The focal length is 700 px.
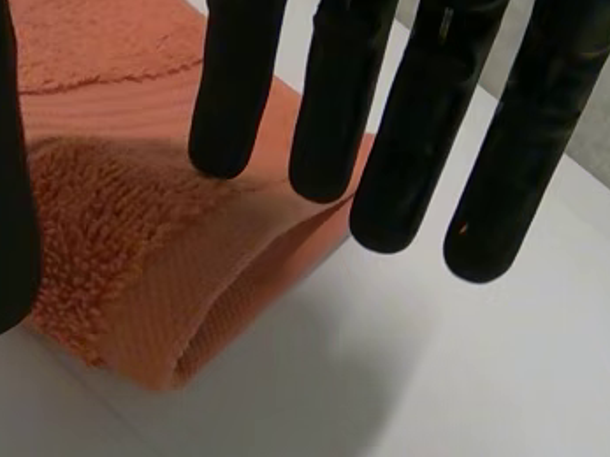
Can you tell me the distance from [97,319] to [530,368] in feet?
0.534

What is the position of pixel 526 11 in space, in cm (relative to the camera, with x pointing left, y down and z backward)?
(-17.6, -17.2, -58.8)

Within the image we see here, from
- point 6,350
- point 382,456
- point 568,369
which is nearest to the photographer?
point 6,350

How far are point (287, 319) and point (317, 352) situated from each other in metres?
0.012

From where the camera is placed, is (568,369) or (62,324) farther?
(568,369)

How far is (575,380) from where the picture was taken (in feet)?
0.841

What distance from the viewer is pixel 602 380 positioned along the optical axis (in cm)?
27.1

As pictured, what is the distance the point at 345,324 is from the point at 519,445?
6.3 cm

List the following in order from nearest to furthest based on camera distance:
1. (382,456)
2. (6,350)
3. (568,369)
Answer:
(6,350)
(382,456)
(568,369)

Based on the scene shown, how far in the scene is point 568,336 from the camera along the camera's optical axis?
0.284 metres

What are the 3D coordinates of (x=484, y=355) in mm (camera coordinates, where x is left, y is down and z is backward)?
(-58, 42, -228)

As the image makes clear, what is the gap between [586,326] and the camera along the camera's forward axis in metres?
0.306

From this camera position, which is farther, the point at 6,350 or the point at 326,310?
the point at 326,310

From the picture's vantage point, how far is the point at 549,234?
38.3 centimetres

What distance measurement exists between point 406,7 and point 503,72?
99mm

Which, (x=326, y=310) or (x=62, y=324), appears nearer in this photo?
(x=62, y=324)

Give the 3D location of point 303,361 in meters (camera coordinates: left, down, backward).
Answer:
(0.001, 0.034, -0.174)

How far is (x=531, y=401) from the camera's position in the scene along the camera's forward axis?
22.5 centimetres

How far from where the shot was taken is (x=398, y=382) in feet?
0.622

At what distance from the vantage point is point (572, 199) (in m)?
0.484

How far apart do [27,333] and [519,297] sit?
0.207 m

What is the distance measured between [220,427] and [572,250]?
29.2 centimetres

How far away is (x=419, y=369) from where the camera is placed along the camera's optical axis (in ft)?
0.657
